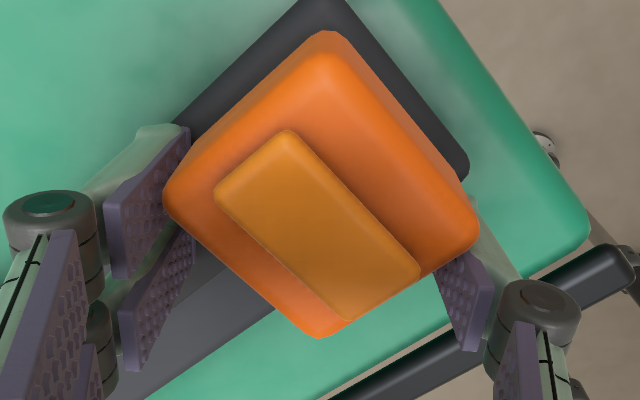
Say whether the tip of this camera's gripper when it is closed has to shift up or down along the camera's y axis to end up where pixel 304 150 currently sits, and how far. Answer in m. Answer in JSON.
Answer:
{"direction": "up", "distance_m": 0.018}

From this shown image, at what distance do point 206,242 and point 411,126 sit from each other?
53mm

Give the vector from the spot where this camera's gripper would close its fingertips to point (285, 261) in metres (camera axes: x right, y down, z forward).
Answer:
(-0.004, 0.004, -0.031)

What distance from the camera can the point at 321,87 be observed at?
0.090 metres

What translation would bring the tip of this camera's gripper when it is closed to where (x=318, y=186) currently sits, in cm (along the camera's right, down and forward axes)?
(0.3, -1.1, -3.9)

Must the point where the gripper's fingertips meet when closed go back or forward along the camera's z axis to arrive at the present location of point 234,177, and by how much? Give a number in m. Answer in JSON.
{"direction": "back", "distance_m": 0.039}

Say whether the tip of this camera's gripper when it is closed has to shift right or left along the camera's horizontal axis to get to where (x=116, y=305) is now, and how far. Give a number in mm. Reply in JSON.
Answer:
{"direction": "left", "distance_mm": 43}

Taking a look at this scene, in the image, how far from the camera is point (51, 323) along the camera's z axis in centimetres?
6.5

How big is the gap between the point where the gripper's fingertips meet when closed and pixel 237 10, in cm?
6.7

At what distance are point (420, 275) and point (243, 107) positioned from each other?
0.177ft

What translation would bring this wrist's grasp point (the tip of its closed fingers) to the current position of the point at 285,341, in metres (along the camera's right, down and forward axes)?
(-0.011, 0.050, 0.069)

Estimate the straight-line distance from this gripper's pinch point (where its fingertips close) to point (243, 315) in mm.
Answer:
54

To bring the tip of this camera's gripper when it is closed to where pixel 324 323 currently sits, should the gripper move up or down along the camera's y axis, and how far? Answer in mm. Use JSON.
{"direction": "down", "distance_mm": 21}

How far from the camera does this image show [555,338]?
9.2cm

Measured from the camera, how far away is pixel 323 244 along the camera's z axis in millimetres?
99

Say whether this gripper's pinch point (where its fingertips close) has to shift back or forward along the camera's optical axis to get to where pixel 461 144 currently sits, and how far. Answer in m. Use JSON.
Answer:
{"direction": "forward", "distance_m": 0.026}

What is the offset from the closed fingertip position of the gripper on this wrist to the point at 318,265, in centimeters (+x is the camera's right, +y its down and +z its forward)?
(0.3, 0.5, -3.1)

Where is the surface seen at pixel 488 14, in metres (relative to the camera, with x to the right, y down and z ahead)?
(0.287, -0.315, 0.830)

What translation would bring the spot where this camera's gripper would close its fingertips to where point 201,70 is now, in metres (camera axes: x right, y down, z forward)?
(-0.033, -0.048, 0.017)

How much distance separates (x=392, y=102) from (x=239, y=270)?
51mm
